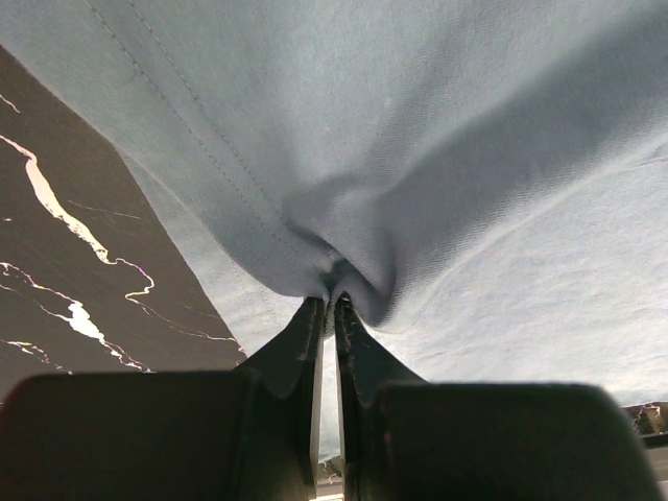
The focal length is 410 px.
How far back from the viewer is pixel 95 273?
0.540ft

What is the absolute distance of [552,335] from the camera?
0.219 m

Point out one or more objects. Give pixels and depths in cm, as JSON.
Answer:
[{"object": "grey-blue shirt", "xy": [438, 125], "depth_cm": 12.5}]

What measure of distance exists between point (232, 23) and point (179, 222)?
0.245 ft

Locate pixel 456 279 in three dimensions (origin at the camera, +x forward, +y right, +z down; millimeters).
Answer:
(181, 54, 11)

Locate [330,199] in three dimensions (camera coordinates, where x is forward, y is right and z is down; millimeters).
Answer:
(139, -2, -19)

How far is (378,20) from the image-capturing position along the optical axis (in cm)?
10.3

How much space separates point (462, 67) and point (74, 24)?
0.098m

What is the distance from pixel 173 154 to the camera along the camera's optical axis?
11.9 centimetres

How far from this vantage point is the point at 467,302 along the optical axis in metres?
0.193

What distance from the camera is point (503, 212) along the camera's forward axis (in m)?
0.137

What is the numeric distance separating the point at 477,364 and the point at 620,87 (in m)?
0.164

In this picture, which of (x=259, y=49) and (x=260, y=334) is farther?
(x=260, y=334)

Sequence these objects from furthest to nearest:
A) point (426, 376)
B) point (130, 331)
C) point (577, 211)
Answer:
point (130, 331)
point (577, 211)
point (426, 376)

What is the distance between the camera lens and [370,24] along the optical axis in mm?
103

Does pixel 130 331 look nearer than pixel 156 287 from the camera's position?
No

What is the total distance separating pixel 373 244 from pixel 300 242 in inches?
1.04

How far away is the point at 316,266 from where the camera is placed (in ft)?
0.497
